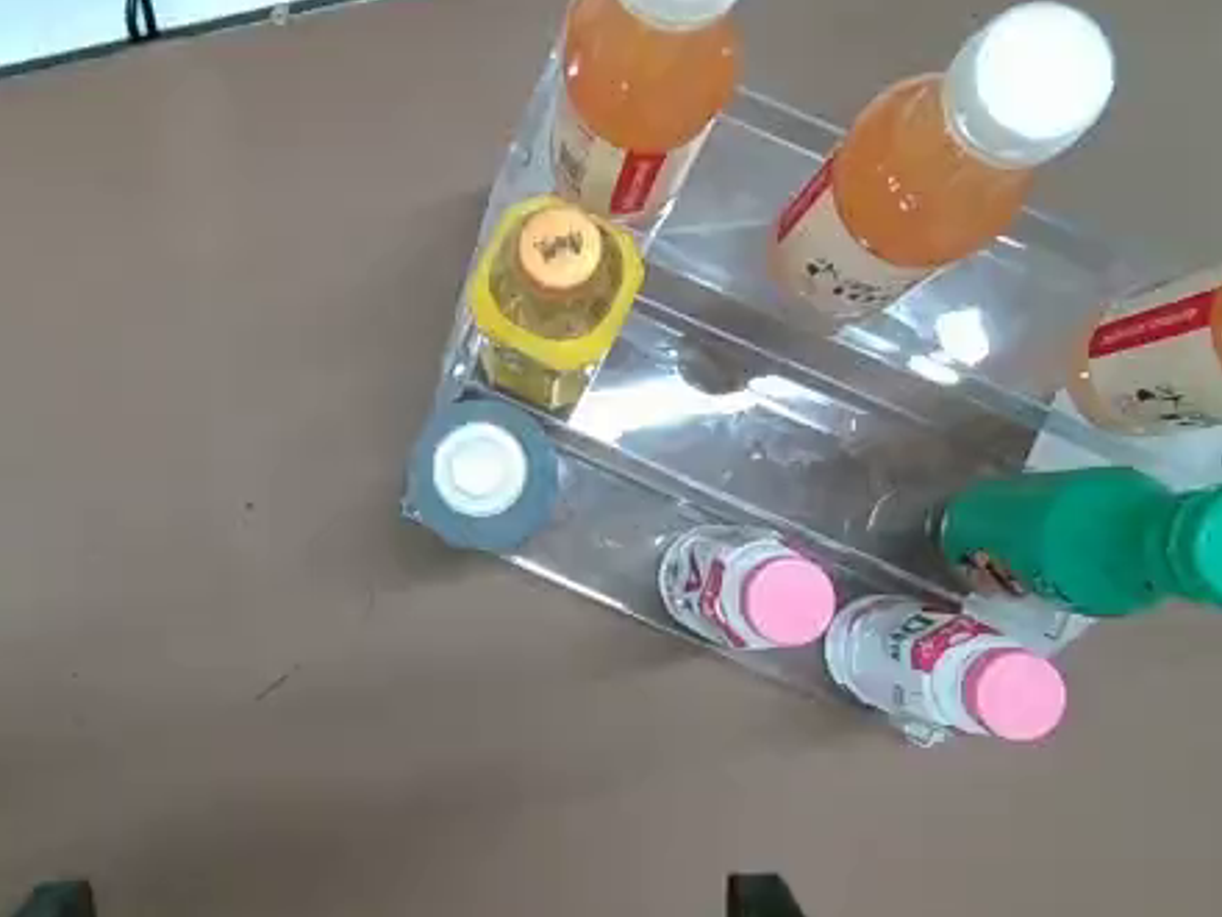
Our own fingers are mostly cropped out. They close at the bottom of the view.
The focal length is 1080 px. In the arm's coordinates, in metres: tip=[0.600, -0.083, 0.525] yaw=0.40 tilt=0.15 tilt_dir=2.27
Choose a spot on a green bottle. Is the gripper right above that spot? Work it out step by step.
Green bottle: pixel (1103, 543)
Going straight down, the gripper lands at: (510, 621)
Error right in the image: about 0.247 m
Error up in the image: about 0.048 m
Image right, in the arm's axes = (cos(yaw), sin(yaw)) = (cos(0.40), sin(0.40)) = (0.921, 0.389)
Image up, in the arm's axes = (-sin(yaw), cos(yaw)) = (-0.389, 0.921)
Move = error right * image right + error up * image up = 0.247 * (0.921, 0.389) + 0.048 * (-0.389, 0.921) = (0.209, 0.140) m
Goal = tip + move = (0.600, -0.083) + (0.209, 0.140) = (0.809, 0.057) m
Length of the move = sqrt(0.209^2 + 0.140^2) = 0.252 m
Lined up (within 0.02 m)? 0.252 >= 0.02, so no
